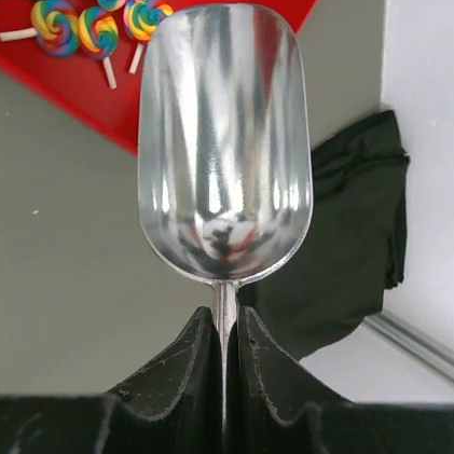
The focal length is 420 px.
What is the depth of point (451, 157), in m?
0.439
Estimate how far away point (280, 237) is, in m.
0.131
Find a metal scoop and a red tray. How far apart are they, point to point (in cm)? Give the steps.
Metal scoop: pixel (227, 172), depth ≈ 12.7 cm
Red tray: pixel (72, 82), depth ≈ 24.0 cm
Gap across the image ≈ 11.8 cm
Depth gap = 24.0 - 12.7 = 11.3 cm
Straight-line distance = √(gap across the image² + depth gap²) = √(11.8² + 11.3²) = 16.3 cm
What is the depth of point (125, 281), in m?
0.369
